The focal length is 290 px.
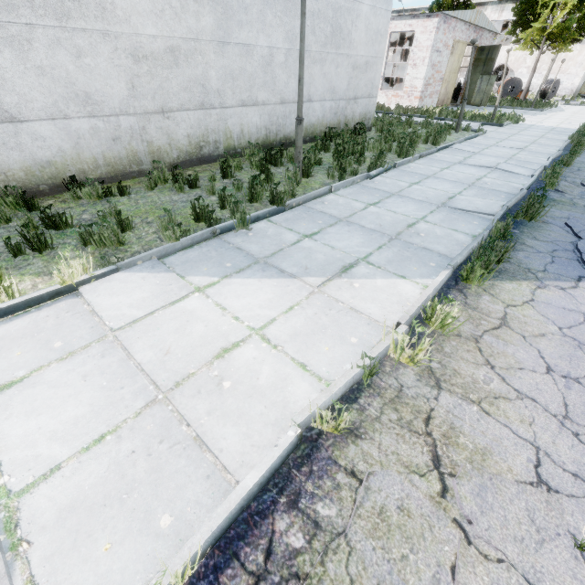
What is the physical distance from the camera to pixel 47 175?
223 inches

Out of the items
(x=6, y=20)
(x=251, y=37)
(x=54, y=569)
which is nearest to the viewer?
(x=54, y=569)

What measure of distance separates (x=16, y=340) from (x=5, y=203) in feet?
13.0

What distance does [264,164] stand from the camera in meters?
7.28

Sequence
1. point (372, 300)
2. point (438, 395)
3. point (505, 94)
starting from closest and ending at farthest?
point (438, 395) < point (372, 300) < point (505, 94)

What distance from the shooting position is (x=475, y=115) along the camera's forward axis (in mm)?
17594

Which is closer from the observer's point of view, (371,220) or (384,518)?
(384,518)

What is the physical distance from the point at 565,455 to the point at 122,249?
17.1 ft

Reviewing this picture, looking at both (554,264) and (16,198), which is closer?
(554,264)

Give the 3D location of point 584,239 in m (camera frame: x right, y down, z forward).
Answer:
(4.80, -0.88, 4.80)

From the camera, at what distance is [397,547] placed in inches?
63.9

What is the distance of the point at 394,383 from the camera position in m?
2.51

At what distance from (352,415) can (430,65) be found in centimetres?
2455

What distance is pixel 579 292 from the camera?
3.64 meters

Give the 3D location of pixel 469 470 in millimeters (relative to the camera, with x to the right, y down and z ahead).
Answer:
(1137, 1143, 1880)

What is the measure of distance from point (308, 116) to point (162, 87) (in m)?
5.19

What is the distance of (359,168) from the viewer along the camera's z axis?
317 inches

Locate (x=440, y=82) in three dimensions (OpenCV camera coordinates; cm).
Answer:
(1061, -1508, 2103)

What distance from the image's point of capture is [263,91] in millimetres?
8383

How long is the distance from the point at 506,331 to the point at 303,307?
214 cm

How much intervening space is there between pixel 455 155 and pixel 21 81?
11038 mm

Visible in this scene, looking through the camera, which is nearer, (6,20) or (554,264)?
(554,264)

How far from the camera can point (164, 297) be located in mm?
3338
